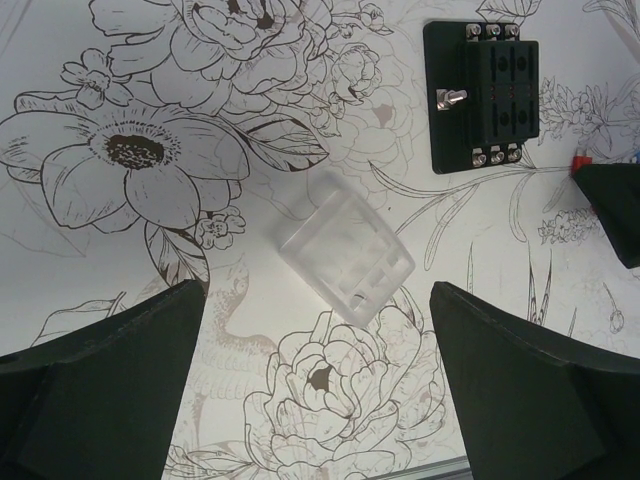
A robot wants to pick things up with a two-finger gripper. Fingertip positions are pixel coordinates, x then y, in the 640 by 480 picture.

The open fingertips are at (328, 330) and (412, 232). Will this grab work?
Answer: Yes

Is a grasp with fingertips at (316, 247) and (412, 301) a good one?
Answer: No

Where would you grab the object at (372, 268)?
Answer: [[316, 315], [415, 240]]

